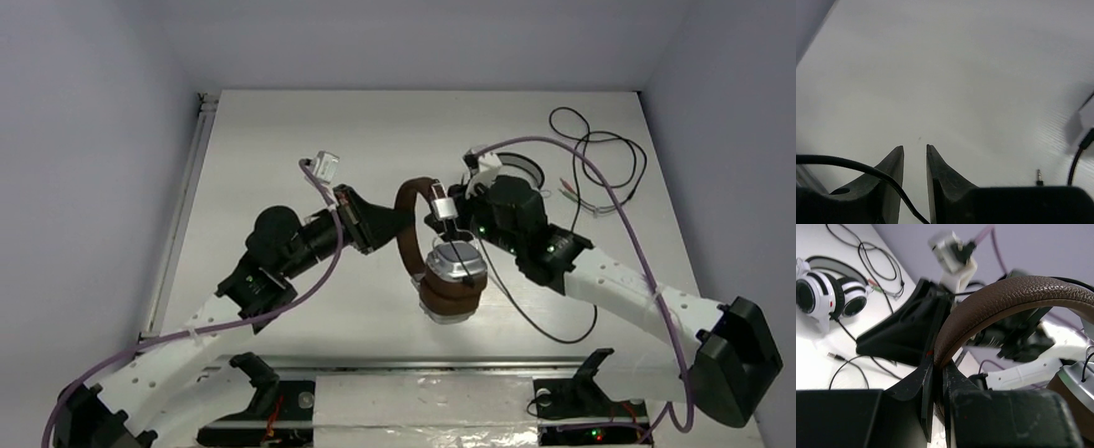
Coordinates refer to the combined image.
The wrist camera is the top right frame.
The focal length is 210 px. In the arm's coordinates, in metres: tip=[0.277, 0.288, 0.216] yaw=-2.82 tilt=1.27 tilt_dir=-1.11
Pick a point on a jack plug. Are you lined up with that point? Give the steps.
Jack plug: pixel (1038, 177)
Where the gripper would land if lowered vertically: (972, 178)
Offset right in the picture ≈ 0.087 m
Offset up in the picture ≈ -0.005 m
Picture right, in the arm's axes = (cos(yaw), sin(yaw)) = (cos(-2.82), sin(-2.82)) = (-0.949, -0.316)
Picture up, in the arm's axes = (-sin(yaw), cos(yaw)) = (0.316, -0.949)
Move = offset right × picture right + offset up × picture up = 0.087 × (-0.949, -0.316) + (-0.005) × (0.316, -0.949) = (-0.084, -0.023) m
New position = tip + move = (0.277, 0.288) + (-0.084, -0.023) = (0.193, 0.265) m
Length of the move = √((-0.084)² + (-0.023)²) = 0.087 m
Lined up (within 0.02 m)? 0.087 ≥ 0.02, so no
